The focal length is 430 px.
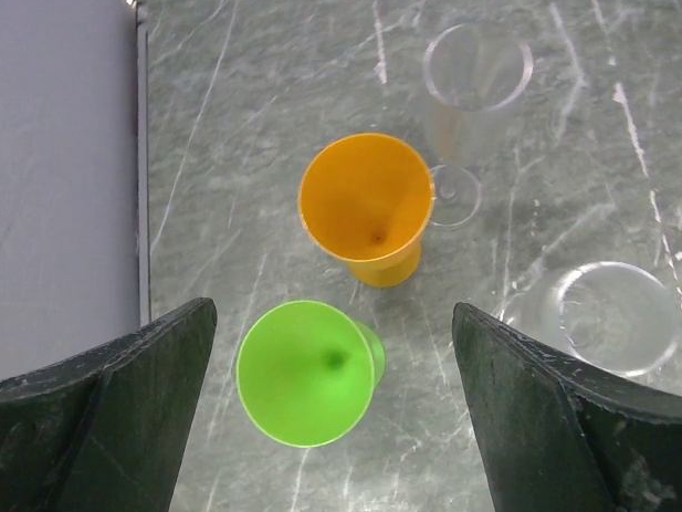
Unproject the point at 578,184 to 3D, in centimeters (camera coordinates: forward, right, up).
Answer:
(40.9, 22.5, 6.8)

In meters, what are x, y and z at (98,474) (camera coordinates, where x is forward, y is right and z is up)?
(0.080, -0.046, -0.041)

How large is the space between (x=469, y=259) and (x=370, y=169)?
0.160 meters

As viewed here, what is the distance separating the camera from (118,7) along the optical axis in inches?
21.47

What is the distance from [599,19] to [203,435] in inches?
22.64

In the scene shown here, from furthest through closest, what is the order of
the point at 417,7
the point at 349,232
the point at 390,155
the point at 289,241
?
the point at 417,7 > the point at 289,241 > the point at 349,232 > the point at 390,155

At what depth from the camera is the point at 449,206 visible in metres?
0.424

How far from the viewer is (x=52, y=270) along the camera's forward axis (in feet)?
1.234

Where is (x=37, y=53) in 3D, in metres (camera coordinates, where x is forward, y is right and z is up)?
(0.397, -0.285, 0.190)

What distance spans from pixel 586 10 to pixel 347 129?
0.895ft

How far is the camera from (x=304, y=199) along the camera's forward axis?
277 mm

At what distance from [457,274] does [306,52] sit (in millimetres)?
298

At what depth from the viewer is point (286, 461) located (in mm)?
402

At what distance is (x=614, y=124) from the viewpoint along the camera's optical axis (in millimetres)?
415

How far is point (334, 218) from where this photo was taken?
0.322 m

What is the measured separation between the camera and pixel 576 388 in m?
0.076

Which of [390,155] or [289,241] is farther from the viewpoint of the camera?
[289,241]

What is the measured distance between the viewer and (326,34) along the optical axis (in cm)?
48.6

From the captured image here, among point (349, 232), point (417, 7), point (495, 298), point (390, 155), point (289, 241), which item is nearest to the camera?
point (390, 155)

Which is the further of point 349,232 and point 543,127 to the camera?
point 543,127

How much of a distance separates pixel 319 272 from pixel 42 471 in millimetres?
368

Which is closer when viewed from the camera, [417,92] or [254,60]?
[417,92]

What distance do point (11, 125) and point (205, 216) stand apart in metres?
0.182
